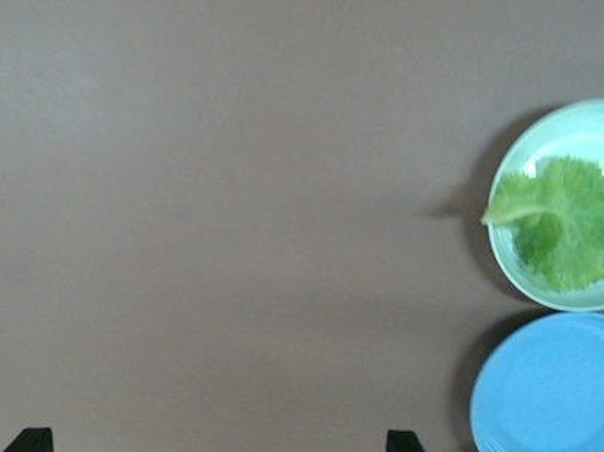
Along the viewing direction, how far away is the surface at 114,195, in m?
Approx. 0.528 meters.

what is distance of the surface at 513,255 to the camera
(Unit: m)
Approx. 0.567 meters.

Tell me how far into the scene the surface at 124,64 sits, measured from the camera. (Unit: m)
Approx. 0.513 meters.

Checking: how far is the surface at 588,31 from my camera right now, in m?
Approx. 0.556 meters.

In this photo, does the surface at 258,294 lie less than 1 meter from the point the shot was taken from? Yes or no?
Yes.

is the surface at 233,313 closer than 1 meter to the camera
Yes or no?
Yes.

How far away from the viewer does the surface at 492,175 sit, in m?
Approx. 0.567 meters.

